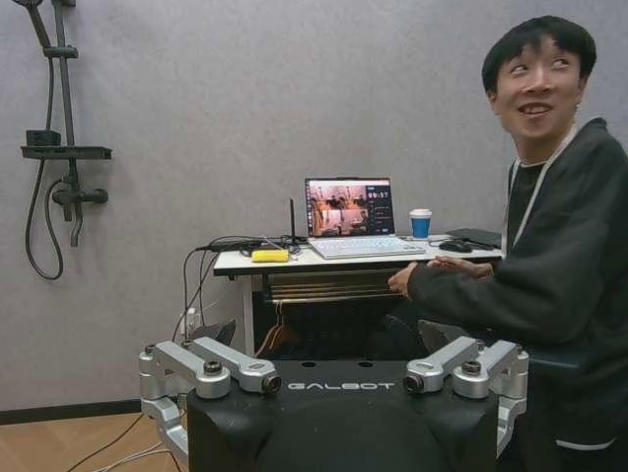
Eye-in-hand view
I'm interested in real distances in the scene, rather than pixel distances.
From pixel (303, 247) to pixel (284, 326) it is 1.0 ft.
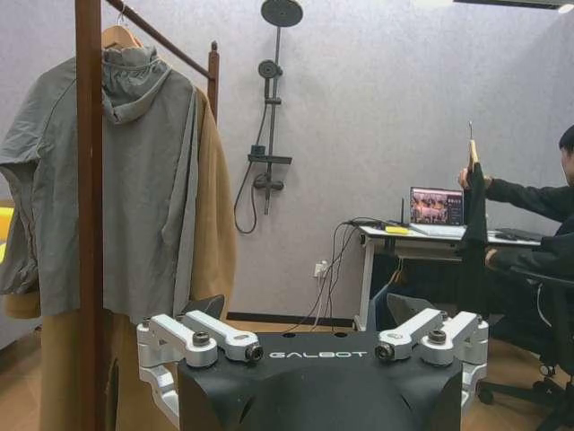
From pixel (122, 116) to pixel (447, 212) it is 6.3 ft.
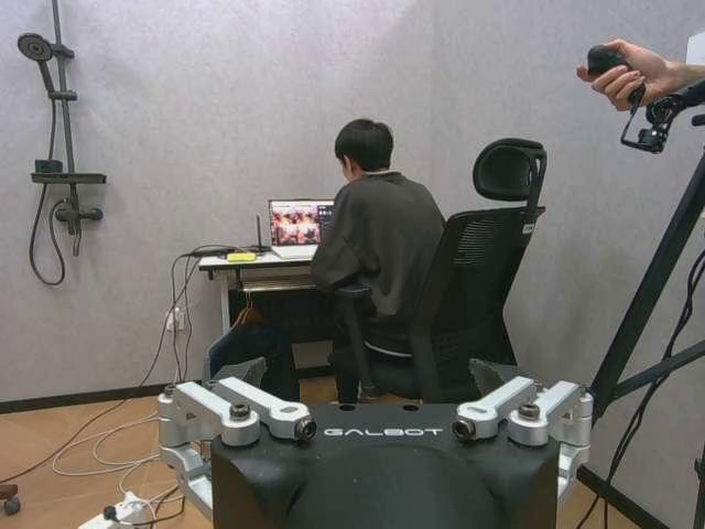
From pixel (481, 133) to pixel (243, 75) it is 3.9 ft.
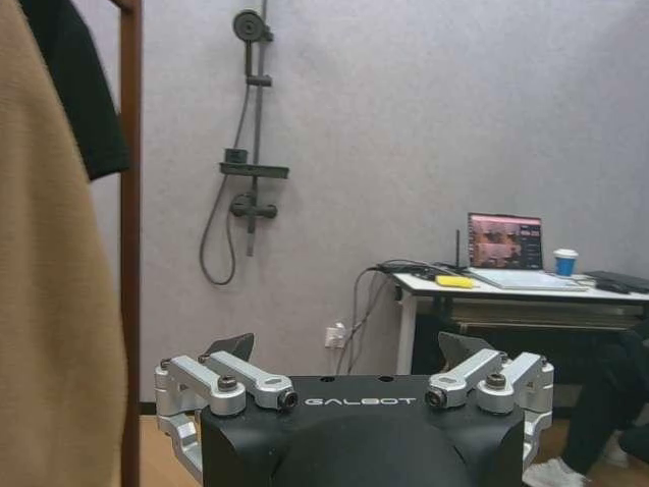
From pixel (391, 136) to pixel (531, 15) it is 2.7 ft.
